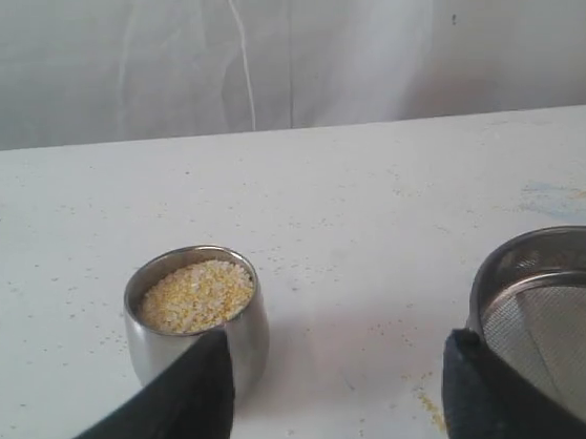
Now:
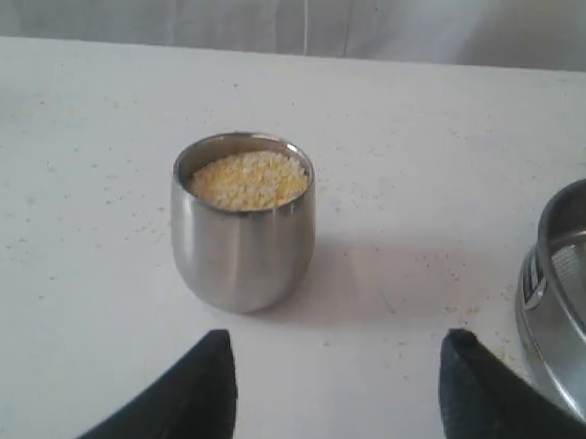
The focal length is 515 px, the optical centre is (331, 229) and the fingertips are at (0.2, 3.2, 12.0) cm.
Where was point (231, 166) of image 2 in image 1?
[180, 281]
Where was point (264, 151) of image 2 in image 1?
[211, 261]
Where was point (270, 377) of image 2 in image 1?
out of view
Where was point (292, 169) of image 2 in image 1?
[237, 277]
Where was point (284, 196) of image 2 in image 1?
[231, 308]
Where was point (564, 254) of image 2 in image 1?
[505, 308]
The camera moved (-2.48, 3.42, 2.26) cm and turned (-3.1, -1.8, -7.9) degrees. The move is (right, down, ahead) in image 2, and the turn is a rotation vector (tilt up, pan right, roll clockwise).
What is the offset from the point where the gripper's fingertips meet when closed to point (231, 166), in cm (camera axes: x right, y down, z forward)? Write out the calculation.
Match in image 1: (180, 281)
Lens distortion: small
With the camera's turn undone = (180, 281) rotated by (3.1, 1.8, 7.9) degrees = (194, 233)
Parallax in y = 233 - 166 = 67 px
Pixels from centre = 233 - 229 = 4 px
Depth = (focal length * move down - pixels from centre * move ahead) / parallax = (515 * 3.42 - 4 * 2.26) / 67 = (1761.3 - 9.04) / 67 = 1752.26 / 67 = 26.2 cm
Right of the camera = (x - centre x) * depth / focal length = (231 - 331) * 26.2 / 515 = -5.1 cm
Down from the camera = (y - centre y) * depth / focal length = (166 - 229) * 26.2 / 515 = -3.2 cm
From the fingertips = (right, down, depth) - fingertips = (-5.1, -3.2, 26.2) - (0.2, 3.2, 12.0) = (-5.3, -6.4, 14.2) cm
Between the fingers? no
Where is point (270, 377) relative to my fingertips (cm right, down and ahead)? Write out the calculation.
Match in image 1: out of view, so can't triangulate
Estimated depth: about 25.5 cm
Right of the camera = (x - centre x) * depth / focal length = (270 - 331) * 25.5 / 515 = -3.0 cm
Down from the camera = (y - centre y) * depth / focal length = (377 - 229) * 25.5 / 515 = 7.3 cm
From the fingertips = (right, down, depth) - fingertips = (-3.0, 7.3, 25.5) - (0.2, 3.2, 12.0) = (-3.2, 4.1, 13.5) cm
Between the fingers? no
